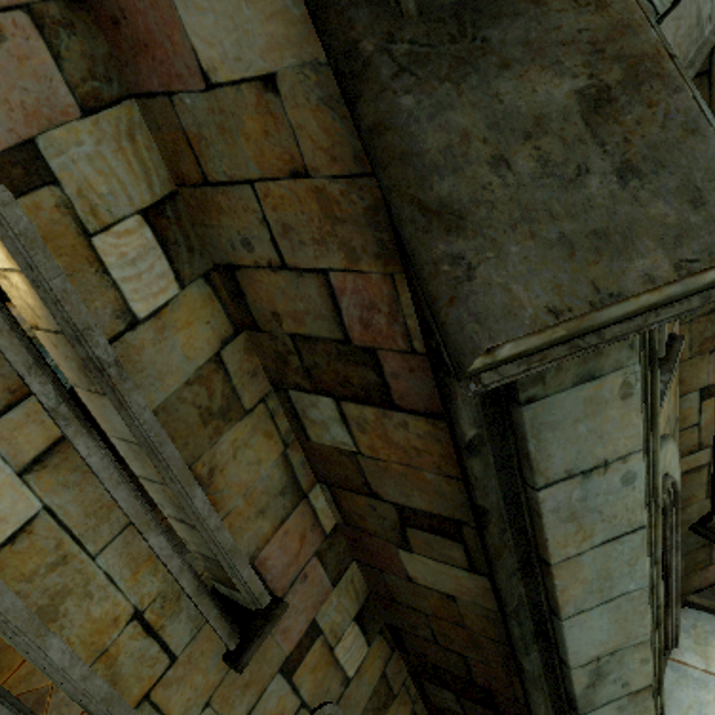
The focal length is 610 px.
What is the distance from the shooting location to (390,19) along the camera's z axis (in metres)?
1.76

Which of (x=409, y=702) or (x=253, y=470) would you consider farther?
(x=409, y=702)

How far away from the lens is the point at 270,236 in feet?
10.0

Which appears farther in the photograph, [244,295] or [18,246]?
[244,295]

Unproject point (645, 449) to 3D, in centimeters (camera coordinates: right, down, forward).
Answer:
(128, 41, 257)

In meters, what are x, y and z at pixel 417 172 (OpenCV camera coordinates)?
(0.17, -0.49, 1.62)

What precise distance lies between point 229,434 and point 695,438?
17.4 ft

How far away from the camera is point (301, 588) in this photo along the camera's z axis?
441 centimetres

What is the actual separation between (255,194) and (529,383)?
163 cm

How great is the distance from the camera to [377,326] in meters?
3.03

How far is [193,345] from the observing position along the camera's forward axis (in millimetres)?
3437

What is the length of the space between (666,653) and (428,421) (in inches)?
263

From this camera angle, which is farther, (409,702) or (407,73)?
(409,702)

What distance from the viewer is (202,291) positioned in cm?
344

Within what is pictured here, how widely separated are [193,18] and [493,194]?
5.46ft

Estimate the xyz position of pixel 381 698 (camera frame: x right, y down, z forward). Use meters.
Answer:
(0.24, 3.08, 5.48)

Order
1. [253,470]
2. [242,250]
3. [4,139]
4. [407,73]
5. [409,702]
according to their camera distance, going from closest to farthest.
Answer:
1. [407,73]
2. [4,139]
3. [242,250]
4. [253,470]
5. [409,702]

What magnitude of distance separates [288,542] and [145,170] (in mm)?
2535

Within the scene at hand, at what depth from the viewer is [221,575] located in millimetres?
3942

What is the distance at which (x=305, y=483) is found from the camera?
4.31 metres

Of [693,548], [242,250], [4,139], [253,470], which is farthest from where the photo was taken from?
[693,548]

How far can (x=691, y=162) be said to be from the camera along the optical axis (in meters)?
1.54

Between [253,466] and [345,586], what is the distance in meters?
1.56
